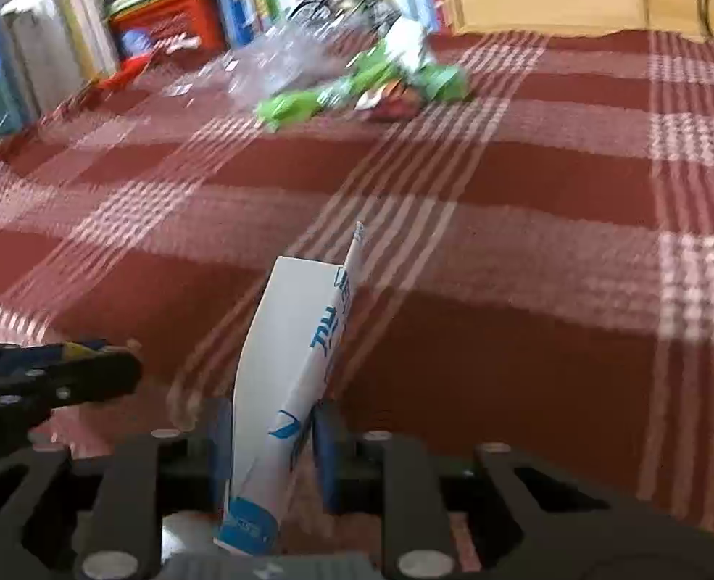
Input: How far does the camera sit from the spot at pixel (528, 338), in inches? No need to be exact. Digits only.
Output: 9
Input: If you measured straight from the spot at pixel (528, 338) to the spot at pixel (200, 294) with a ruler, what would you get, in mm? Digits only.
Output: 176
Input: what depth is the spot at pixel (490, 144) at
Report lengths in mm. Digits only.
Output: 360
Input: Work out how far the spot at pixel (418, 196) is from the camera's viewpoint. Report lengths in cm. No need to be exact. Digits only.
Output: 33
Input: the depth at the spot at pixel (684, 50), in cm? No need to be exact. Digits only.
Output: 45
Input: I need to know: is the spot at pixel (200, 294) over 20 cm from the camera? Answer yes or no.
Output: Yes
